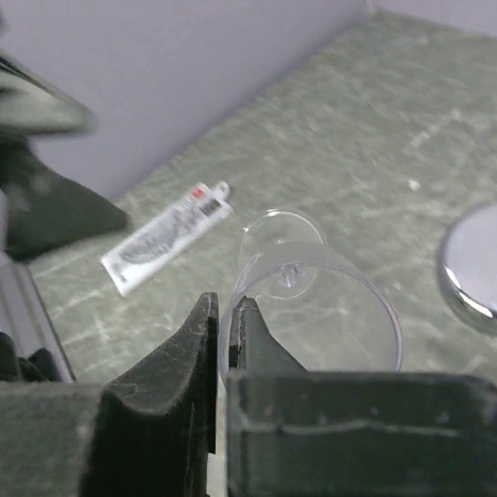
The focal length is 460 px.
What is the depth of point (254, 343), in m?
0.101
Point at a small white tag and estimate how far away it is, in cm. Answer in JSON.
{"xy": [146, 252], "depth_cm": 59.8}
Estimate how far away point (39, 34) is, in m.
0.541
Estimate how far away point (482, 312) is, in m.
0.395
